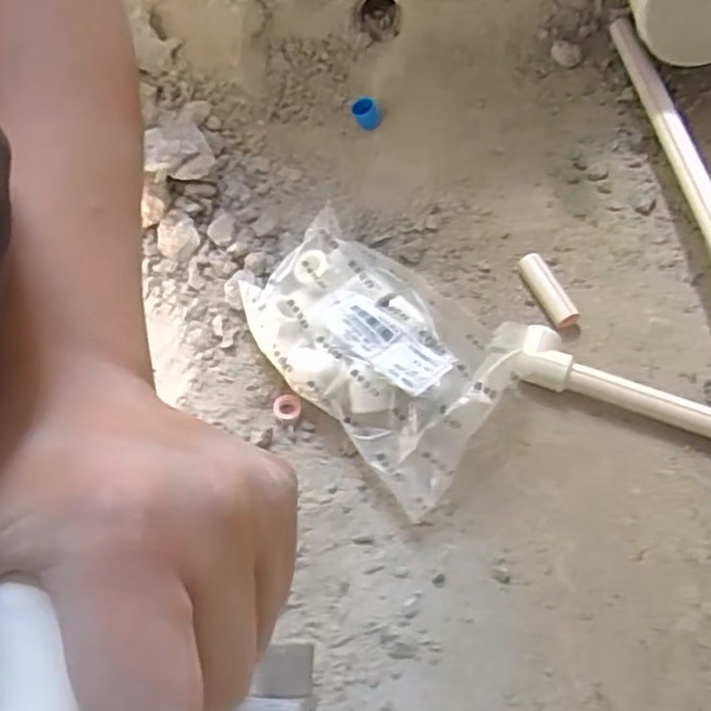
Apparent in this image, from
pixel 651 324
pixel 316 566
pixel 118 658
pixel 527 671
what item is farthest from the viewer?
pixel 651 324

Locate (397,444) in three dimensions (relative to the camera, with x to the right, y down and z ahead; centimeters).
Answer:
(3.1, 6.3, 50.1)

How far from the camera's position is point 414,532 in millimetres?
500

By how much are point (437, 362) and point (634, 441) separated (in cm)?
15.8

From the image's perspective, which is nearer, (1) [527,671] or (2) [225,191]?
(1) [527,671]

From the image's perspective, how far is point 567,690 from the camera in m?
0.449

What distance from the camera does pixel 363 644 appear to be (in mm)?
475

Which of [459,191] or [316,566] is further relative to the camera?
[459,191]

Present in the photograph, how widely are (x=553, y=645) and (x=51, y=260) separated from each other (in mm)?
397

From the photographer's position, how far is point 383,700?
45.8cm

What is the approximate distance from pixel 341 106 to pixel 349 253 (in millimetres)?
212

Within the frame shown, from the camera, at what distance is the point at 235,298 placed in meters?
0.577

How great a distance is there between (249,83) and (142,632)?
2.061 feet

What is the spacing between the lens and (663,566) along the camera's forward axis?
47.6cm

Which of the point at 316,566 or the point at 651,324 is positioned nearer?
the point at 316,566

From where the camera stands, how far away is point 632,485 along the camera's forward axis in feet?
1.639

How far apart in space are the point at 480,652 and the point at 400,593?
0.065m

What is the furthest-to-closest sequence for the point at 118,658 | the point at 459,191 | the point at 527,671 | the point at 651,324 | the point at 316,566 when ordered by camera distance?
the point at 459,191
the point at 651,324
the point at 316,566
the point at 527,671
the point at 118,658

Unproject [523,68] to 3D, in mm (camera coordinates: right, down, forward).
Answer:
(164, -280, 679)

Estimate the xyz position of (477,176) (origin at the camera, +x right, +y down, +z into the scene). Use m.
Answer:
(0.110, -0.161, 0.627)

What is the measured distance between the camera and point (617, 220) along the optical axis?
0.600 meters

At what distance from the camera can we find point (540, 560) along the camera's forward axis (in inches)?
19.08

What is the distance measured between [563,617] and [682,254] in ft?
1.022
